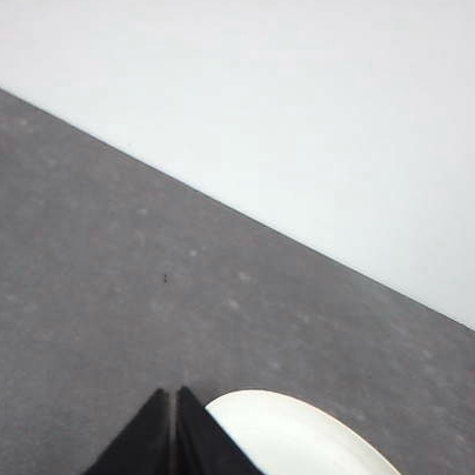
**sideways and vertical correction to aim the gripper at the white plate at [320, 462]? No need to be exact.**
right: 11cm and down: 20cm

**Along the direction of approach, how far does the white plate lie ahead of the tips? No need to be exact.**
22cm

